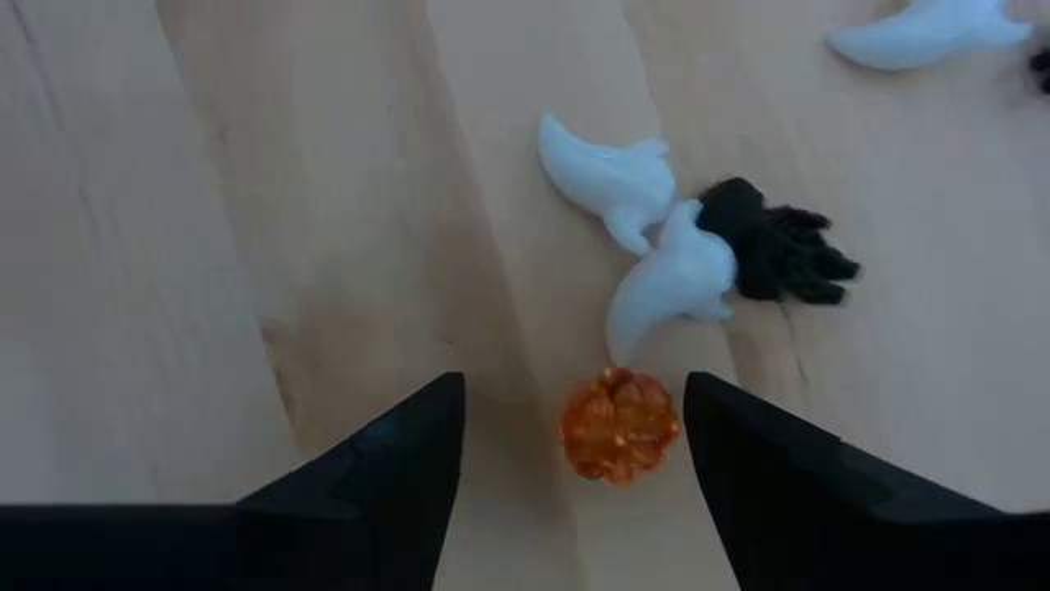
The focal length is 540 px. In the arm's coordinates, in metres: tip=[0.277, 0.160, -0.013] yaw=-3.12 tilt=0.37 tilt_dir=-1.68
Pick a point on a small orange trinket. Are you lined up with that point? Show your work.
Small orange trinket: pixel (617, 426)
Where the gripper would land: (581, 389)
Gap right in the image ~ 0.006 m
Gap up in the image ~ -0.005 m
Image right, in the arm's axes = (cos(yaw), sin(yaw)) = (cos(-3.12), sin(-3.12)) = (-1.000, -0.022)
Image up, in the arm's axes = (-sin(yaw), cos(yaw)) = (0.022, -1.000)
Move = gap right * image right + gap up * image up = 0.006 * (-1.000, -0.022) + (-0.005) * (0.022, -1.000) = (-0.006, 0.005) m
Goal = tip + move = (0.277, 0.160) + (-0.006, 0.005) = (0.271, 0.165) m
Length of the move = sqrt((-0.006)**2 + 0.005**2) = 0.008 m
Lined up (within 0.02 m)? 0.008 < 0.02, so yes
